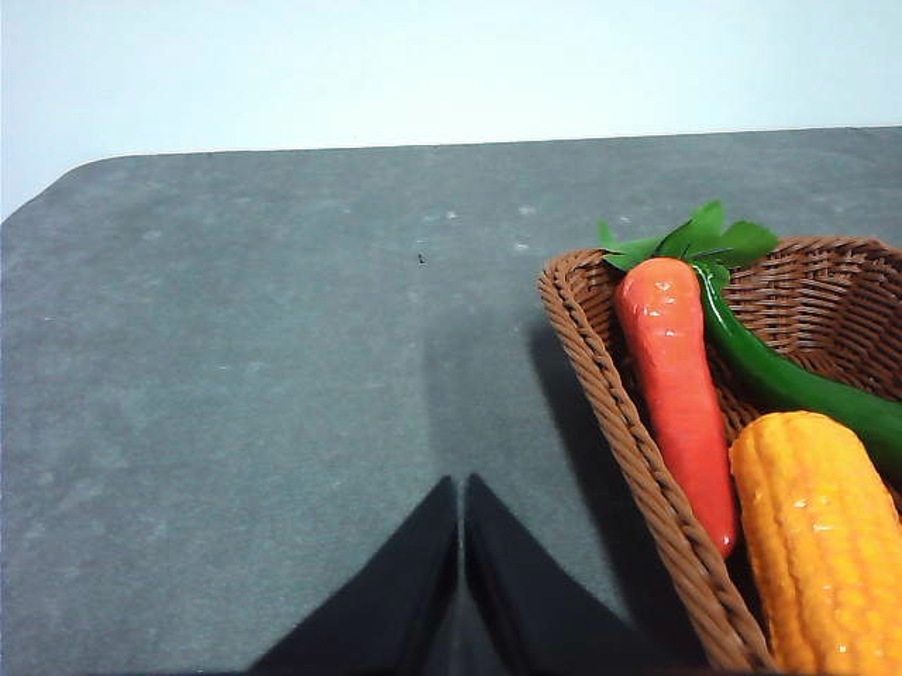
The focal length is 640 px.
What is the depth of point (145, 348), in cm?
37.8
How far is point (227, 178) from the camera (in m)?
0.638
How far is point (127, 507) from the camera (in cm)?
27.6
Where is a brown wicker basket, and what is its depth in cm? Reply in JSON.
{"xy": [822, 299], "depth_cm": 35.0}
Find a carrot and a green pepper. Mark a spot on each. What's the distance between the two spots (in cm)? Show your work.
Carrot: at (658, 295), depth ≈ 29.5 cm
Green pepper: at (784, 386), depth ≈ 29.0 cm
Offset across the image ≈ 6.9 cm
Depth offset = 29.5 - 29.0 = 0.5 cm
Distance = √(offset across the image² + depth offset²) = √(6.9² + 0.5²) = 6.9 cm
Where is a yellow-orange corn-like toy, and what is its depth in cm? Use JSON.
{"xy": [822, 527], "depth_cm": 19.1}
